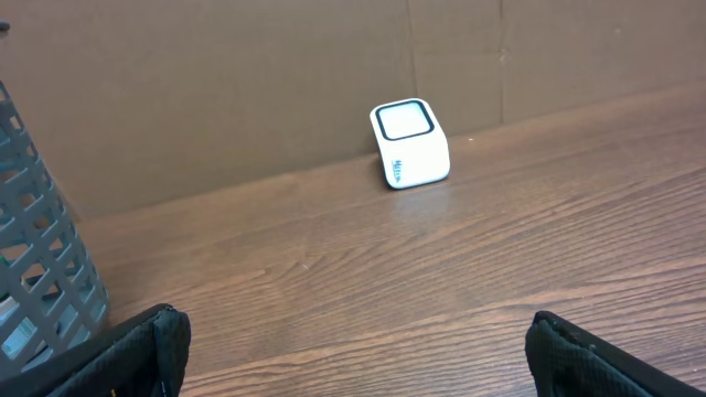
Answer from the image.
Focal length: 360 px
Q: how far are the fingertips from the grey basket near 52,290? Answer in cm.
Approximately 29.9 cm
